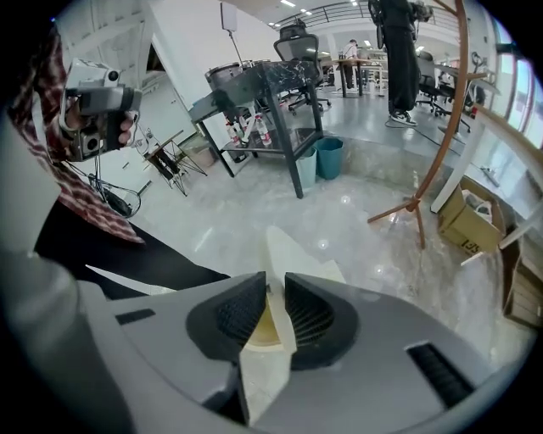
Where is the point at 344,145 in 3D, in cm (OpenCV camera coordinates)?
(56.2, -53.6, 87.2)

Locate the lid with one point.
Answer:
(284, 249)

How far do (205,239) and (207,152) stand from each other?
64.50 inches

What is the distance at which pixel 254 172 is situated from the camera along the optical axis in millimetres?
1440

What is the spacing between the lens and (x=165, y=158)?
1.867 m

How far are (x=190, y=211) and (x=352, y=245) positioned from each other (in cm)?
164.4

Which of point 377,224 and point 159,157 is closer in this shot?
point 377,224

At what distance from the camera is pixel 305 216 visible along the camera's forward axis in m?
0.896

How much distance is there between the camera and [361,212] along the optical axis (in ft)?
2.544

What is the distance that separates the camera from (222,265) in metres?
0.848

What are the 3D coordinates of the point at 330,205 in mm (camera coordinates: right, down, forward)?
(410, -53, 884)

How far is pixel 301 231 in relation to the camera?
83.3cm

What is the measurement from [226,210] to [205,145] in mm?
1649

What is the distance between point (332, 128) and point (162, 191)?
10.459 feet

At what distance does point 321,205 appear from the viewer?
908 millimetres

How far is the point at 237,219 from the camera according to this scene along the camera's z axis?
1.077 metres

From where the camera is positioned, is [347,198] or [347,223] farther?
[347,198]

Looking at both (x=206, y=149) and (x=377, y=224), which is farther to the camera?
(x=206, y=149)
